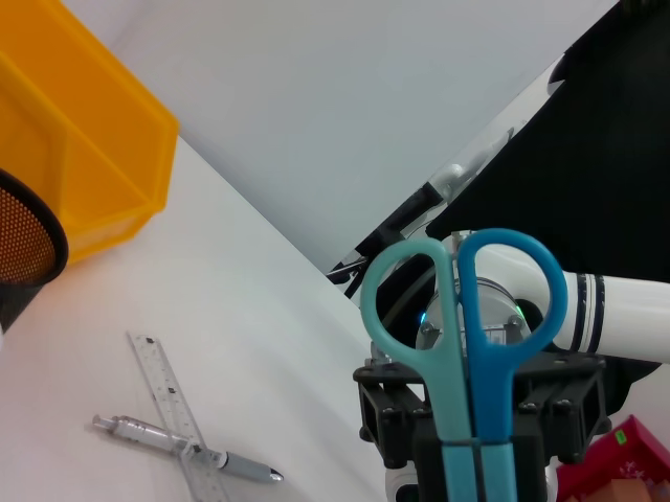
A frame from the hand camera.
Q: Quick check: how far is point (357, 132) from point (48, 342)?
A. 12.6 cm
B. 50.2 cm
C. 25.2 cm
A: B
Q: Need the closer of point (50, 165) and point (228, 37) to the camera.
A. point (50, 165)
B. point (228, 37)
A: A
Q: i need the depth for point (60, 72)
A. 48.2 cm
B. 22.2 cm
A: A
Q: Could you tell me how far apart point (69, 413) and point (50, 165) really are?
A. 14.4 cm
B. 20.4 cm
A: A
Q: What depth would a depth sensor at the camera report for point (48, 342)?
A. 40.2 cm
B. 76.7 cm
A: A
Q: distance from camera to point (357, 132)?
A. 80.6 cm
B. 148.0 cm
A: A
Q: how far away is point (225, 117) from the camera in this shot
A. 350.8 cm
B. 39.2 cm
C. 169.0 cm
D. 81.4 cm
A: D
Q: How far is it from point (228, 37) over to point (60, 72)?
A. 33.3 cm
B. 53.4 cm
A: A
